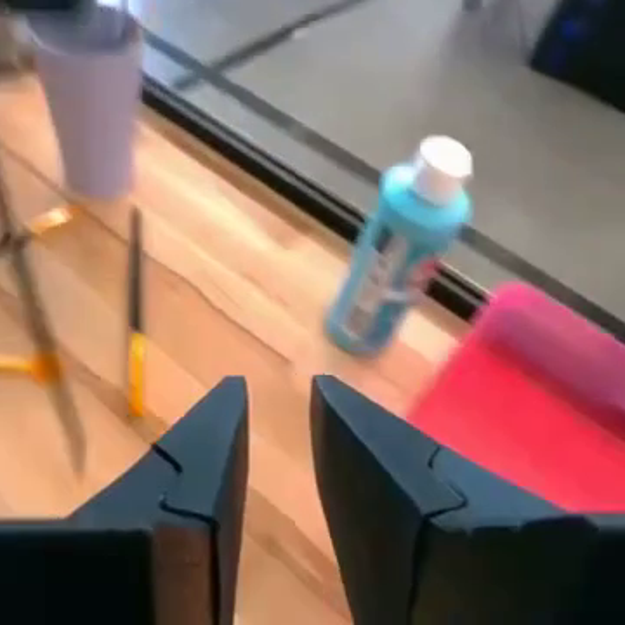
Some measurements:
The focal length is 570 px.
object width the blue bottle near column 419, row 217 = 45 mm
